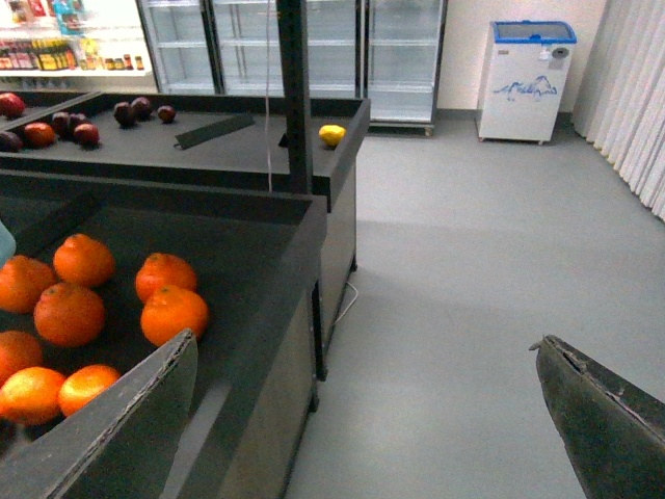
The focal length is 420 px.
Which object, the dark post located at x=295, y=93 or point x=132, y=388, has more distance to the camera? dark post located at x=295, y=93
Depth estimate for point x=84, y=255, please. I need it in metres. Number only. 0.732
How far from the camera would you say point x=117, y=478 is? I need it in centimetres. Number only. 6.9
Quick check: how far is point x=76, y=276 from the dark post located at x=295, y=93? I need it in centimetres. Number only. 53.9
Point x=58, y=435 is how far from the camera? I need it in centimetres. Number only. 6.6
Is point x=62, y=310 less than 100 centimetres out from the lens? yes
